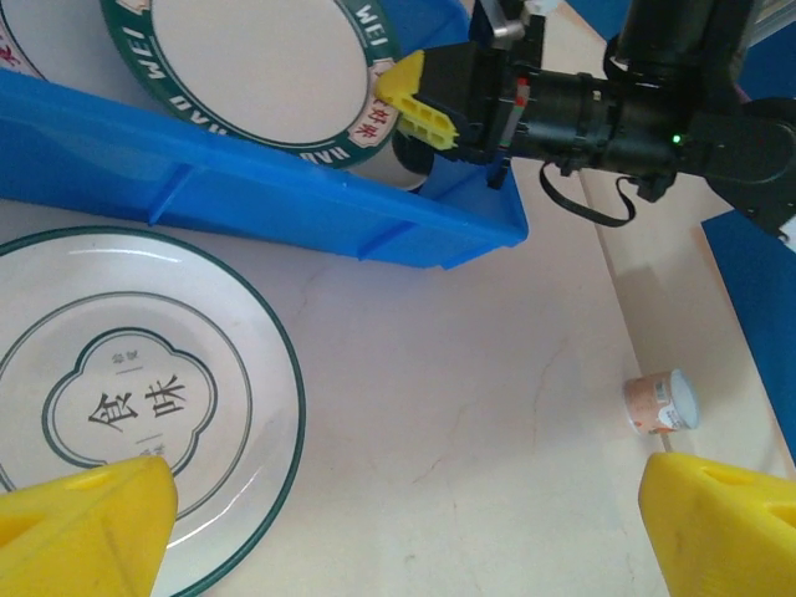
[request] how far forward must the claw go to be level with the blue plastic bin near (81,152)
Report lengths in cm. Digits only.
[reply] 13.7
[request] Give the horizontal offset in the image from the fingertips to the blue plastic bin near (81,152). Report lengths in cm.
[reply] left by 13.4
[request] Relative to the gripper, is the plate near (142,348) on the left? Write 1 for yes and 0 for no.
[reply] 1
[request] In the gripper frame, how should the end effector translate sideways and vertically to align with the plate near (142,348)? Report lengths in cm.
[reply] left by 13.3, then down by 5.9
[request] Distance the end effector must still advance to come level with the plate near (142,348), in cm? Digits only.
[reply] 14.2
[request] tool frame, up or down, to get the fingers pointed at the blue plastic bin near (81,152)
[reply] up
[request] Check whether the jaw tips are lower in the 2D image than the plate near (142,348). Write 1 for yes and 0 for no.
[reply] 1
